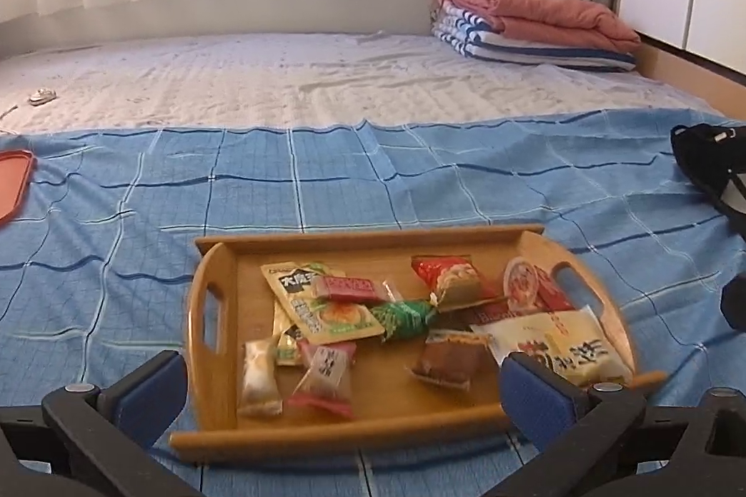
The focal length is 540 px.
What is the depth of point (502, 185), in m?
0.71
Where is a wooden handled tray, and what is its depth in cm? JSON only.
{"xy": [395, 408], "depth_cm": 37.2}
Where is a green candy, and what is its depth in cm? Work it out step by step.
Pixel: (404, 318)
Edges: (378, 322), (433, 316)
Size in pixels = sqrt((433 - 378)^2 + (322 - 316)^2) = 55 px
Actual size ≈ 4.5 cm
Depth = focal length * actual size / size in pixels = 540 * 4.5 / 55 = 44.2 cm
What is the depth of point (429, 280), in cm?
48.7
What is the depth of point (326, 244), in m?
0.54
